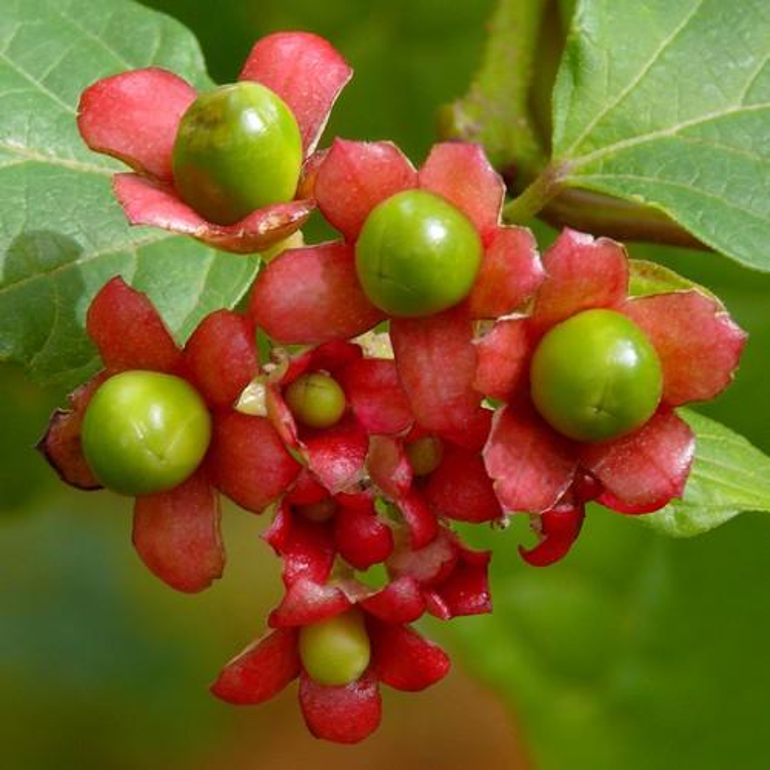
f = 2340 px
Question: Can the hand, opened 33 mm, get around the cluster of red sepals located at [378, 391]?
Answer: No.

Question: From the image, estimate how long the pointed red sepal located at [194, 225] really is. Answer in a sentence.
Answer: I'd guess 12 mm.

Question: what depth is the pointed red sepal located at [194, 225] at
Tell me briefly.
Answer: 160 mm, roughly.

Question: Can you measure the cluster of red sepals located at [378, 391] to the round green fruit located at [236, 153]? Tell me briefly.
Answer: roughly 19 mm

